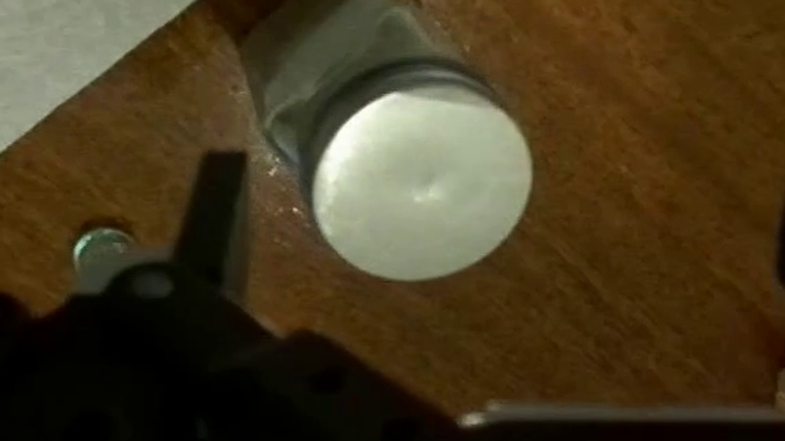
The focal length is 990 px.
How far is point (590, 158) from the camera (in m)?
0.31
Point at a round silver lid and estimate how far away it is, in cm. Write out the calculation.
Position in the image: (420, 173)
Opposite edges: (330, 243), (513, 121)
Size in the image = sqrt((513 - 330)^2 + (243 - 121)^2) = 220 px
Real size: about 4.1 cm
Distance = focal length * real size / size in the image = 990 * 4.1 / 220 = 18.4 cm
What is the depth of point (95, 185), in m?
0.28
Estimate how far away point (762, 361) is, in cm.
33.8
